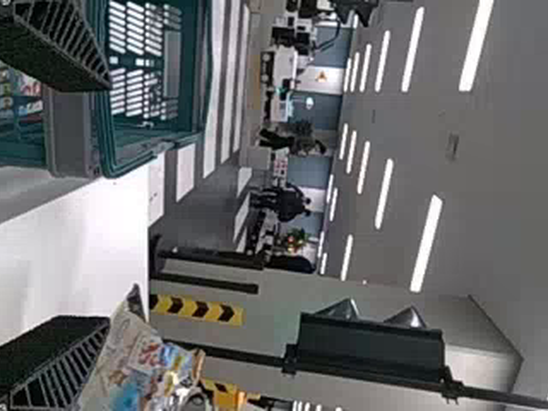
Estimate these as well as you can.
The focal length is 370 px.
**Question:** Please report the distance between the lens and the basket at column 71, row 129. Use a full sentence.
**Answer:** The camera depth at the basket at column 71, row 129 is 0.25 metres.

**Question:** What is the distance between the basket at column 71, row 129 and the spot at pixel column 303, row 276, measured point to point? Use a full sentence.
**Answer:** A string stretched from the basket at column 71, row 129 to the spot at pixel column 303, row 276 would measure 3.21 metres.

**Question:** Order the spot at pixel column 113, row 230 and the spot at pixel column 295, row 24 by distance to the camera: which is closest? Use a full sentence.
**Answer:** Measured from the camera, the closer of the spot at pixel column 113, row 230 and the spot at pixel column 295, row 24 is the spot at pixel column 113, row 230.

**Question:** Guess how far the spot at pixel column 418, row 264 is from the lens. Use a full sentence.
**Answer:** Along the camera's viewing axis, the spot at pixel column 418, row 264 is 4.54 metres out.

